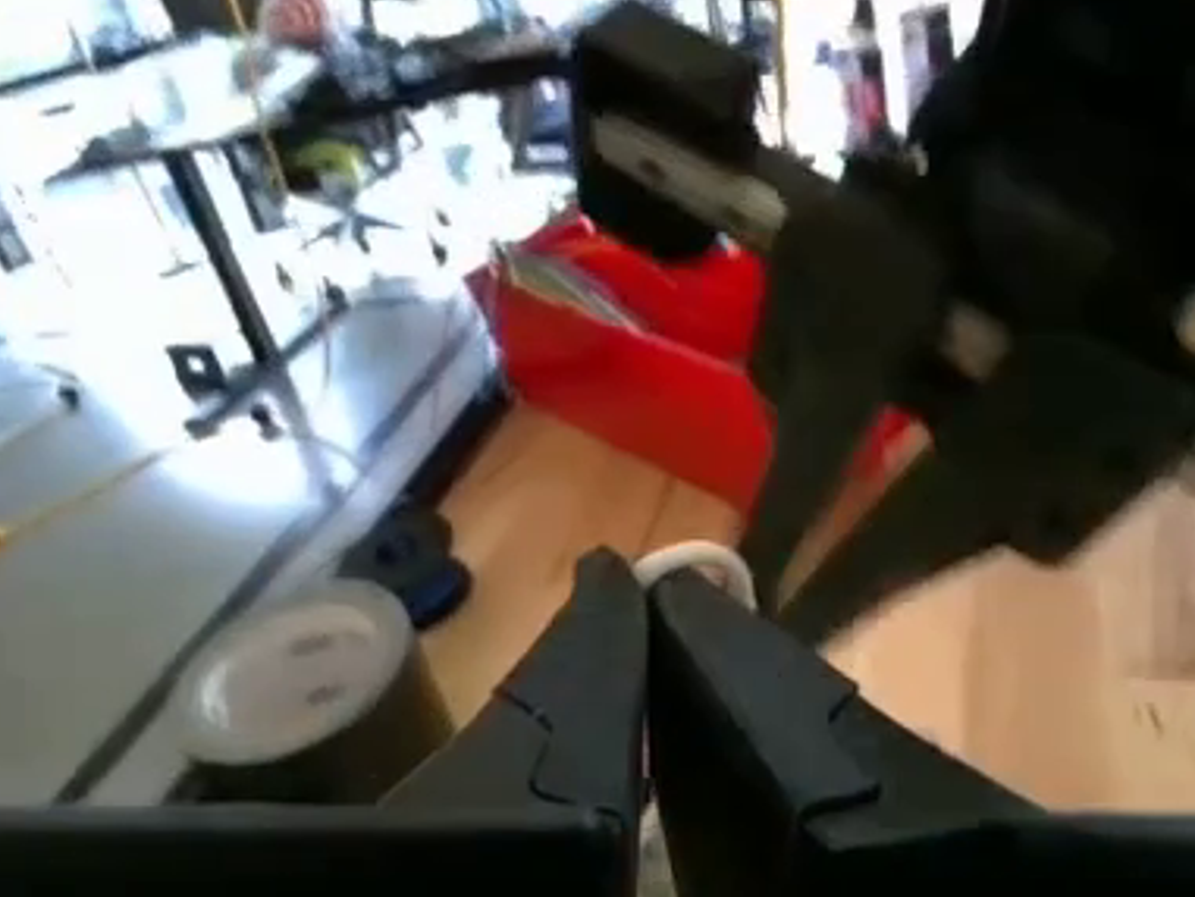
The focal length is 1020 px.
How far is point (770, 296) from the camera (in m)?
0.180
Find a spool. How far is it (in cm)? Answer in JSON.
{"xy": [315, 716], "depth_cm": 39.9}
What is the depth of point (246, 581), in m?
2.150
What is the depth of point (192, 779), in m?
0.415
